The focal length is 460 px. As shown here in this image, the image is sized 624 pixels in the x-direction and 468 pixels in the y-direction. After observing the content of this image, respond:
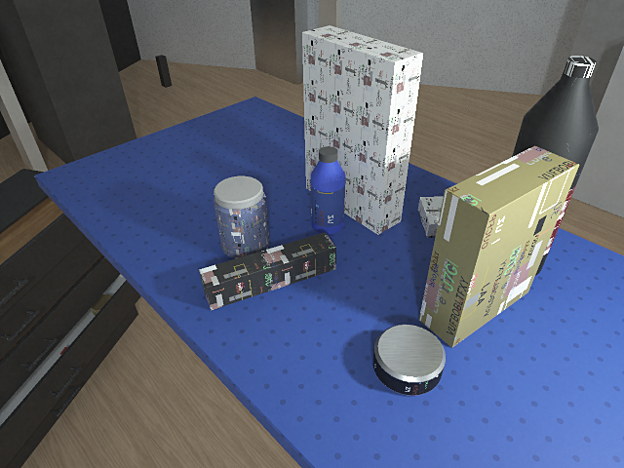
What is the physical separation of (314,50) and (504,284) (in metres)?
0.444

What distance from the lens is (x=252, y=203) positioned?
2.210 ft

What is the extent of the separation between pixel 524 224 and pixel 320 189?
31.4cm

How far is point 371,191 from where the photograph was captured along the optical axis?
29.33 inches

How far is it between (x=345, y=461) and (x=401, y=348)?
0.143m

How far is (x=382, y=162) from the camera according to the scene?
0.697 m

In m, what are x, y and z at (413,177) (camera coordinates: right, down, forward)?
(0.205, -0.113, 0.923)

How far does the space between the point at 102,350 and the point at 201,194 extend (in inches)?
40.76

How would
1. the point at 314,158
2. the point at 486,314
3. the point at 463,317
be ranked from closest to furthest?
the point at 463,317 → the point at 486,314 → the point at 314,158

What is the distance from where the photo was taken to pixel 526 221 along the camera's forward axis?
52.8cm

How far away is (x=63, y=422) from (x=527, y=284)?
1.472 m

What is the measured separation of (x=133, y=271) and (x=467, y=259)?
0.500m

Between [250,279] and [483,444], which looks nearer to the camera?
[483,444]

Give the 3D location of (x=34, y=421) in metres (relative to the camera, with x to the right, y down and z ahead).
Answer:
(-0.788, 0.533, 1.302)

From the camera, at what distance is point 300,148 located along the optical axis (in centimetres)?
102.5

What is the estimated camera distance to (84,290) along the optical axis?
57.65 inches

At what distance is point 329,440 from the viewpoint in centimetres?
50.2

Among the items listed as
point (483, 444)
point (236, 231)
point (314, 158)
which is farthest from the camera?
point (314, 158)

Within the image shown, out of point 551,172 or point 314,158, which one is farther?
point 314,158

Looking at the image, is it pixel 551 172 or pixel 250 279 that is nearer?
pixel 551 172

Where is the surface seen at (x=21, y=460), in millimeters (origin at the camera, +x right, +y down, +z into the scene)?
(-853, 667, 1348)

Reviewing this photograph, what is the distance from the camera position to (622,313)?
638 millimetres

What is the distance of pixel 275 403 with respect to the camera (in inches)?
21.19
